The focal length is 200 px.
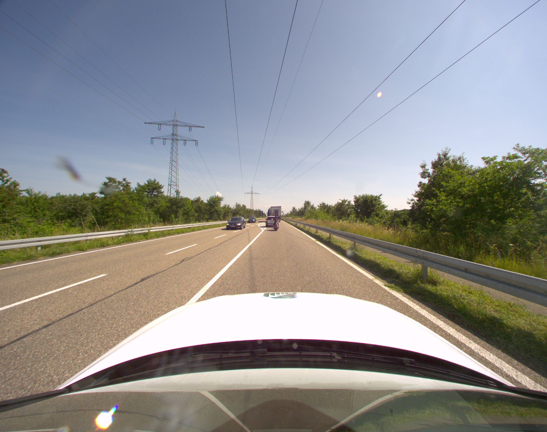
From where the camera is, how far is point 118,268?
6.09 m

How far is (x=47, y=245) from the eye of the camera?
8.65 meters

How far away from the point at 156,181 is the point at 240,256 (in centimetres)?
6117

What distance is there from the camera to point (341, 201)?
165 feet

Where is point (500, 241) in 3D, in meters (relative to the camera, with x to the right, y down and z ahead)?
(7.69, 0.90, 7.06)

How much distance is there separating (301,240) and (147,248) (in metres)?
8.16

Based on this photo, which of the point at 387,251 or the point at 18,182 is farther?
the point at 18,182

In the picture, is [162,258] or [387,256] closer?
[162,258]

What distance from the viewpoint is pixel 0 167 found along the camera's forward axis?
48.7 feet

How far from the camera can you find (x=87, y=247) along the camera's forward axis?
9.79 metres

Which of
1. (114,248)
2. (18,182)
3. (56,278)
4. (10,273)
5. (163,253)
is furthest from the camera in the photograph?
(18,182)

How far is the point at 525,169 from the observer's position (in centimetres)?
755

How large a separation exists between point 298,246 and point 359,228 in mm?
8415

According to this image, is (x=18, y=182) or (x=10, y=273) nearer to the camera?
(x=10, y=273)

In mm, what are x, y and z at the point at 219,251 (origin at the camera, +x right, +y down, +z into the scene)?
(-2512, 1562, 8866)

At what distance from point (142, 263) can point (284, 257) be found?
4.69 m

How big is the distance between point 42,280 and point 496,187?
49.4ft

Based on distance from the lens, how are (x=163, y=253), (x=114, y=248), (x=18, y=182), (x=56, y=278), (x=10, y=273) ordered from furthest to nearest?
(x=18, y=182) → (x=114, y=248) → (x=163, y=253) → (x=10, y=273) → (x=56, y=278)

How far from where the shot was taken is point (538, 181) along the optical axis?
26.5 feet

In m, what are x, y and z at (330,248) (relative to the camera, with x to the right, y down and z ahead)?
(2.42, 1.49, 9.26)

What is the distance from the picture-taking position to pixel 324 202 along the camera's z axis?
65753 millimetres

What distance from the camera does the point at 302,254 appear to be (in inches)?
311

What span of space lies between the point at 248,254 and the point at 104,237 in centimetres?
875
